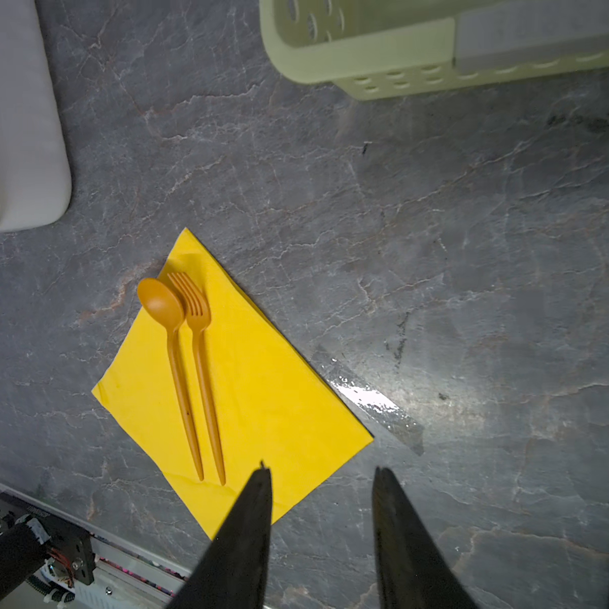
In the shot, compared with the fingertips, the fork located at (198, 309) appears higher.
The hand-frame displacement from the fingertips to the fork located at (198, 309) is 9.2 cm to the left, 4.3 cm down and 17.2 cm forward.
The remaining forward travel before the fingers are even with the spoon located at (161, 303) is 17.4 cm.
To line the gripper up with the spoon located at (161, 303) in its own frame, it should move 12.1 cm to the left and 3.9 cm down.
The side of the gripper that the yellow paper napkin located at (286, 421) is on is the left.
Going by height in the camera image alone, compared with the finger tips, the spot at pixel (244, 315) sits higher.
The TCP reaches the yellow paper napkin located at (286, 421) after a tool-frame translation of 2.3 cm to the left, 10.9 cm down and 12.8 cm forward.
